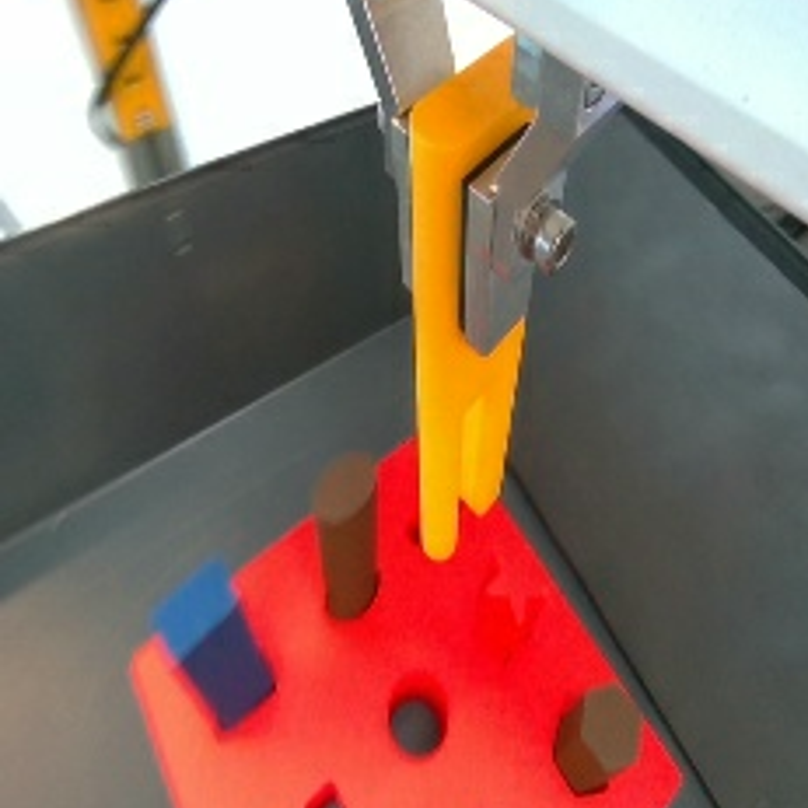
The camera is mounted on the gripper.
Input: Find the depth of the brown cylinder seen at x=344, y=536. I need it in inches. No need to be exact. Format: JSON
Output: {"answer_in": 10}
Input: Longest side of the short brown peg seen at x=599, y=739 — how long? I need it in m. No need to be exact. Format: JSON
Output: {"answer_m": 0.05}
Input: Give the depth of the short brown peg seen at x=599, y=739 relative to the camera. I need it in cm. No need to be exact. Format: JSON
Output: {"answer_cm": 27}
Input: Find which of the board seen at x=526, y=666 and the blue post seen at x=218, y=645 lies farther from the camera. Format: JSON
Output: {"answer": "board"}
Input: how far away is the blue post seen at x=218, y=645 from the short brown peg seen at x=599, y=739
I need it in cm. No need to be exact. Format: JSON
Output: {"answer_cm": 18}
